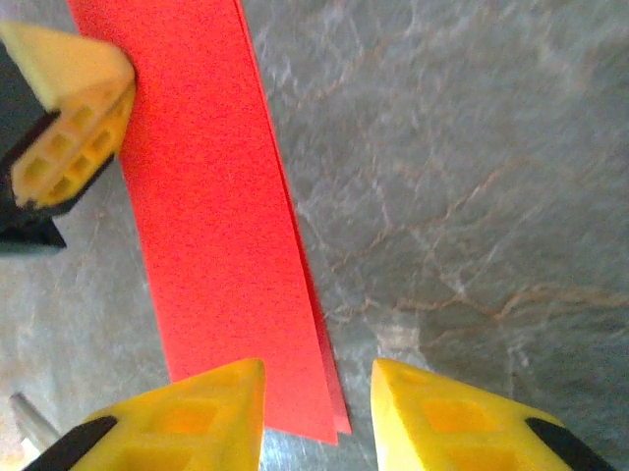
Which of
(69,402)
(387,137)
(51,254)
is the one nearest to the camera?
(387,137)

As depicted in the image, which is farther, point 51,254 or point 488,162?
point 51,254

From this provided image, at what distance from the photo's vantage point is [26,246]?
16.2cm

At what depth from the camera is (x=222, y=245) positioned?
5.55 inches

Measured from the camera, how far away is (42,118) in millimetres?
123

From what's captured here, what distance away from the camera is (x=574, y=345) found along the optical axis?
75mm

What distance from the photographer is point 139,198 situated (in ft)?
0.569

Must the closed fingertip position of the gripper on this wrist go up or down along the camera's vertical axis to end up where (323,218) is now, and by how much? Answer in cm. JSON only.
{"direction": "up", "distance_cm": 3.9}

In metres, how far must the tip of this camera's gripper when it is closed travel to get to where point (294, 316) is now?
0.034

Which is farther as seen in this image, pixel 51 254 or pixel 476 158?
pixel 51 254

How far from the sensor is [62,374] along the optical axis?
347 millimetres

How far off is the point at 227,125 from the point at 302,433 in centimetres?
11.1

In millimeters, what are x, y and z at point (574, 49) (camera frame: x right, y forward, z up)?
(43, 64, 31)

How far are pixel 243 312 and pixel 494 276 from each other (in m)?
0.092

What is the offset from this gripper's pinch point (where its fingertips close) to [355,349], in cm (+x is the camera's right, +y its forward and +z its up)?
(1.0, 1.9, 0.1)

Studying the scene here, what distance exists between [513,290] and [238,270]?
0.091 m

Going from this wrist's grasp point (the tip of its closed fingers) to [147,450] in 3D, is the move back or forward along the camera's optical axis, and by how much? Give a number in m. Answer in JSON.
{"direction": "back", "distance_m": 0.036}

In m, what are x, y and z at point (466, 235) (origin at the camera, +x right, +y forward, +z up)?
(0.032, 0.084, -0.001)

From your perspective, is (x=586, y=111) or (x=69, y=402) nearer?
(x=586, y=111)

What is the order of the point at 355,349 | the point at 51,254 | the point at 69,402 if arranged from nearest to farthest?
the point at 355,349
the point at 51,254
the point at 69,402

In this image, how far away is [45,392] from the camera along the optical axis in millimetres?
413

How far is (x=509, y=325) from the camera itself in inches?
3.24

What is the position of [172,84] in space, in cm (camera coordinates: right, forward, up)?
(-5.3, 13.8, 5.3)

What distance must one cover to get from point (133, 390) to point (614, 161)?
0.264 meters

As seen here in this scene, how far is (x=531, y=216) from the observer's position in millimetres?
75

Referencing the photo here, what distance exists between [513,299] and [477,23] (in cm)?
5.6

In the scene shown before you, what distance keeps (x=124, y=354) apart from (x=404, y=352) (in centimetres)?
19.9
